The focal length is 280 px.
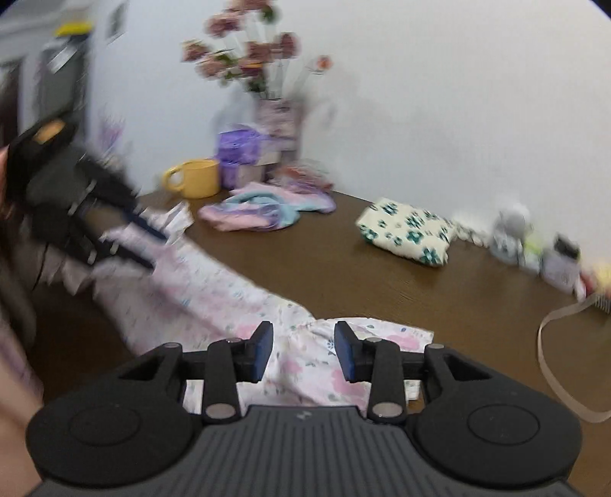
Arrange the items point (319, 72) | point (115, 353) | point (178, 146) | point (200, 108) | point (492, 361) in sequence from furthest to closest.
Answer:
point (178, 146) → point (200, 108) → point (319, 72) → point (492, 361) → point (115, 353)

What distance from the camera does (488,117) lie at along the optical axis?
0.50m

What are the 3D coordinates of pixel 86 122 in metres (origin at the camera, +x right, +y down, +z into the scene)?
(-1.944, -1.220, 1.758)

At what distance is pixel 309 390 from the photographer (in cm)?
21.6

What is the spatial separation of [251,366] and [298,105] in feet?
2.70

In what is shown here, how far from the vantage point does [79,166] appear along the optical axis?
0.22 metres

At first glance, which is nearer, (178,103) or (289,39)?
(289,39)

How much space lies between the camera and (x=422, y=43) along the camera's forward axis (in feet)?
1.64

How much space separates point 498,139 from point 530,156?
0.286 ft

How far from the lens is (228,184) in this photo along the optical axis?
65.1cm

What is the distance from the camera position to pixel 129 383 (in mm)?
59

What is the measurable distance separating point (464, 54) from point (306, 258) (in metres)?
0.60

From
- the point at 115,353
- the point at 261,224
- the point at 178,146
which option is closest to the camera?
the point at 115,353

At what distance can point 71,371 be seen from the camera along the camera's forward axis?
194 millimetres

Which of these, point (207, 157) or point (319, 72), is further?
point (207, 157)

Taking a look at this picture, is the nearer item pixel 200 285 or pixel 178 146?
pixel 200 285

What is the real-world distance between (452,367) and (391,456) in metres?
0.05

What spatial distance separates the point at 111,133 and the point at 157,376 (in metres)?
2.15

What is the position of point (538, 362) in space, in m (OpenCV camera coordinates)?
(0.313, 0.137, 0.272)

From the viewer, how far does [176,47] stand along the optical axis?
92.9 centimetres

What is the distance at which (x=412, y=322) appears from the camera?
326 millimetres

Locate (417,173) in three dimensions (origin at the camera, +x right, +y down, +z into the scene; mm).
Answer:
(280, -216, 653)

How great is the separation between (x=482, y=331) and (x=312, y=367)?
0.24 metres
